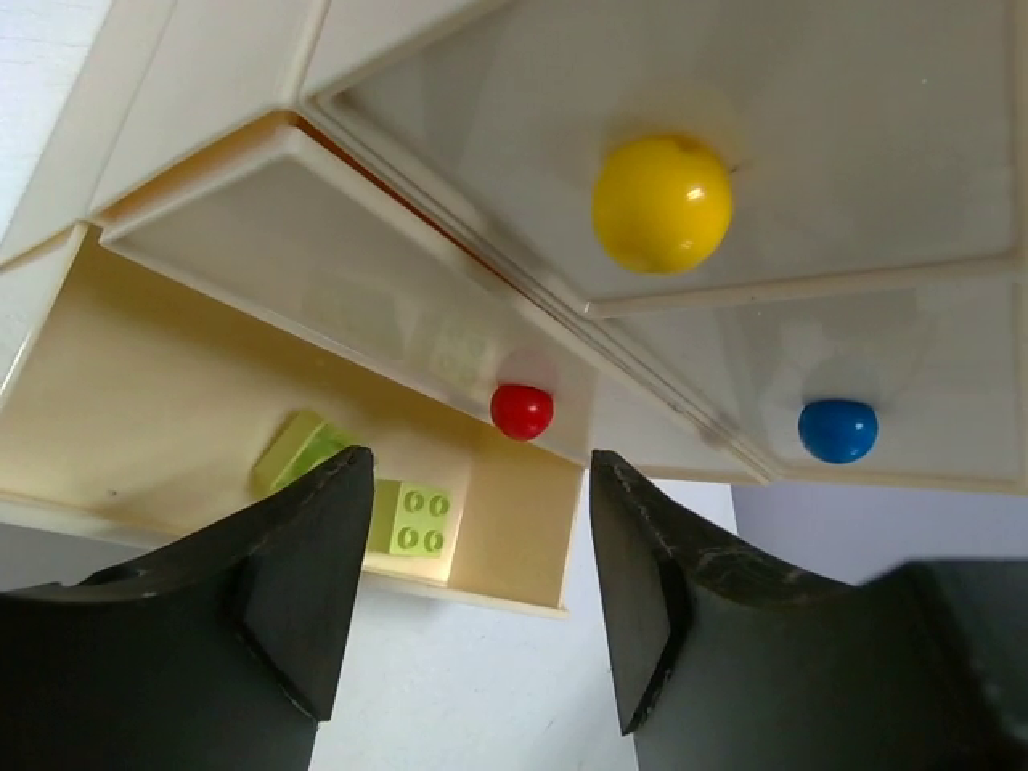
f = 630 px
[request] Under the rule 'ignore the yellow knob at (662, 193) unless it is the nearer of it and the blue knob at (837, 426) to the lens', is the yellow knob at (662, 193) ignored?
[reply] no
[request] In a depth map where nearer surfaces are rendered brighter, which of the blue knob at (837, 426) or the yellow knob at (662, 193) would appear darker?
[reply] the blue knob
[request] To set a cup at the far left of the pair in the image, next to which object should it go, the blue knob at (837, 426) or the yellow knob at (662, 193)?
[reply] the yellow knob
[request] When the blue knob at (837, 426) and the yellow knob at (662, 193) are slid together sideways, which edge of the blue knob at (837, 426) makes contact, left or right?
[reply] left
